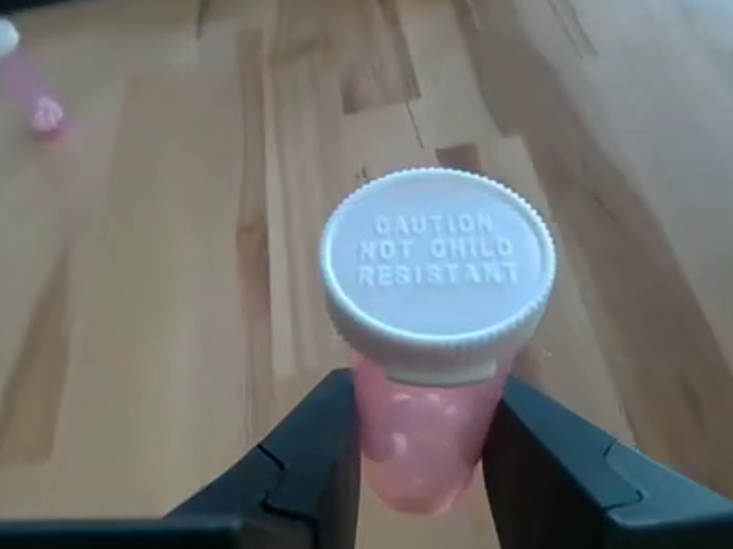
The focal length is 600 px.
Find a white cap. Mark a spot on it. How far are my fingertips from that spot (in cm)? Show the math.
Where the fingertips would meet: pixel (424, 392), depth: about 10.9 cm
White cap: pixel (438, 253), depth: about 6.9 cm
Forward = object depth - fingertip depth = 6.9 - 10.9 = -4.0 cm
Right of the fingertips: about -0.2 cm
Down from the fingertips: about -2.3 cm
Total distance = sqrt(forward^2 + right^2 + down^2) = sqrt((-4.0)^2 + (-0.2)^2 + (-2.3)^2) = 4.6 cm
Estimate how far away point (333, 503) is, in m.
0.07
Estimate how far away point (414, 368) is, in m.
0.07
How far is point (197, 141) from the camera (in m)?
0.33
